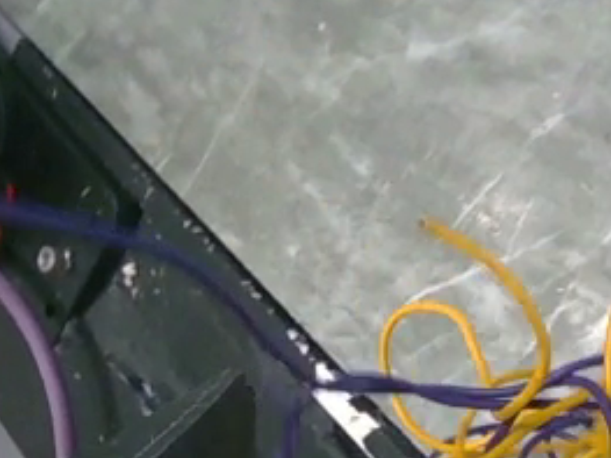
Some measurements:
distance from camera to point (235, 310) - 0.32 m
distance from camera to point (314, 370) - 0.29 m
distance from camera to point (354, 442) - 0.28 m
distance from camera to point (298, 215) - 0.30 m
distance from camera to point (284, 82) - 0.31 m
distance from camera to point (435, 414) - 0.26 m
